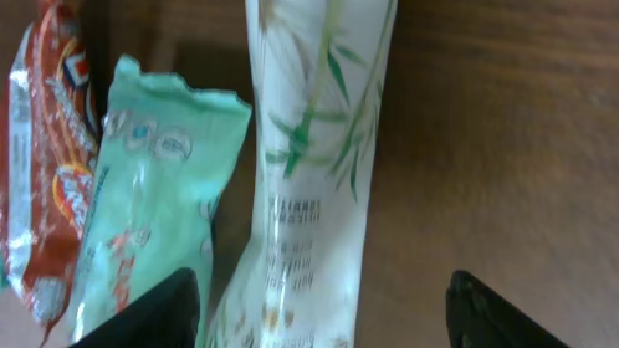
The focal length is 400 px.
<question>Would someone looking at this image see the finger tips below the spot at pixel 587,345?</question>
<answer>no</answer>
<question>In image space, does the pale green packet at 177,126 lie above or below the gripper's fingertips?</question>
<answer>above</answer>
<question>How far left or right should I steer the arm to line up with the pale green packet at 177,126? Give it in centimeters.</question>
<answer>left 5.2</answer>
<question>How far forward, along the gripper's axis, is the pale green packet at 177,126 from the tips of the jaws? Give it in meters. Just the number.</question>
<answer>0.063</answer>
